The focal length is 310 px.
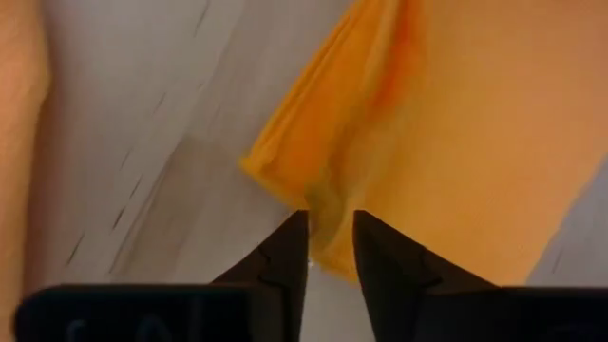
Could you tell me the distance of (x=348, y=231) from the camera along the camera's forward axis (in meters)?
0.139

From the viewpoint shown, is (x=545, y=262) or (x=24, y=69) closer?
(x=24, y=69)

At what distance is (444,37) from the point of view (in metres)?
0.139

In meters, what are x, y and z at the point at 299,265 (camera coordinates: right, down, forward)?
(-0.002, 0.023, 0.076)

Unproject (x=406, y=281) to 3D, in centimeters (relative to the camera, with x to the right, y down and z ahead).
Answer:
(2.1, 2.2, 6.4)

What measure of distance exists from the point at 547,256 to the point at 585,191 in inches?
1.61

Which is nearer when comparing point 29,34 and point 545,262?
point 29,34

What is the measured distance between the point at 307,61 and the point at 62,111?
0.320 feet

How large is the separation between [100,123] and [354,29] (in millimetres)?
110

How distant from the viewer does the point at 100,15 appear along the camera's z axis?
0.115m

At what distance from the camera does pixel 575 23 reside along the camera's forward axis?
0.494 ft

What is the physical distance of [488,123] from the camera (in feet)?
0.484

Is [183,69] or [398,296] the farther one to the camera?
[183,69]

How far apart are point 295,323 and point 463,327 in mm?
42

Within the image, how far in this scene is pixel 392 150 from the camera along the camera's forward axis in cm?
14.1

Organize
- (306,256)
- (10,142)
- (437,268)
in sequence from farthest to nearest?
(10,142) > (306,256) > (437,268)

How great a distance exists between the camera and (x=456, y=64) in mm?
142

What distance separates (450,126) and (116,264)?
15.9cm

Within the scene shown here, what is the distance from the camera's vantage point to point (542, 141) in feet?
0.505

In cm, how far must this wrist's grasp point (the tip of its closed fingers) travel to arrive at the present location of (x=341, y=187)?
3.0

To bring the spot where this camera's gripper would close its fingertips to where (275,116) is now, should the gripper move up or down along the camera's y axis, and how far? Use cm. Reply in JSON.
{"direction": "up", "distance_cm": 4.3}

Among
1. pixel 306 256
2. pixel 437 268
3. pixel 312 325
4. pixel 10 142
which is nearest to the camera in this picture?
pixel 437 268

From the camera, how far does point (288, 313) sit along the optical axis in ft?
0.203

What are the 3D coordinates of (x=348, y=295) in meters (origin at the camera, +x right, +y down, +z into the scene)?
(0.019, 0.057, 0.143)

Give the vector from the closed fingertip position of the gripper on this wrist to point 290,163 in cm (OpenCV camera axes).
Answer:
(-1.7, -2.3, 2.1)

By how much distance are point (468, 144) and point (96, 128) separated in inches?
6.40

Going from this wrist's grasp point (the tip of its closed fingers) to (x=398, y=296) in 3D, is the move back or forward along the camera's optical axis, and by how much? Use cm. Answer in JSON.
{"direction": "back", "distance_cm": 4.1}
